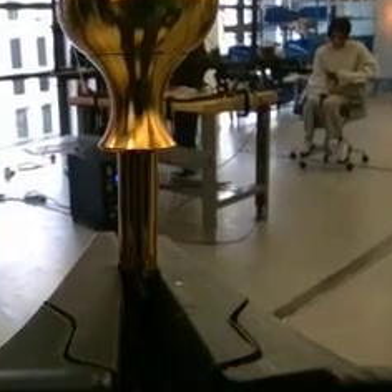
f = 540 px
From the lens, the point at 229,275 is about 2.9m away.
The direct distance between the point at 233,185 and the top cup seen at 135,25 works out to 3.6m.
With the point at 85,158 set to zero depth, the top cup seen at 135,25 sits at -3.3m.
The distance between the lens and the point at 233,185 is 3.7m.
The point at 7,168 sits 4.9m from the camera.
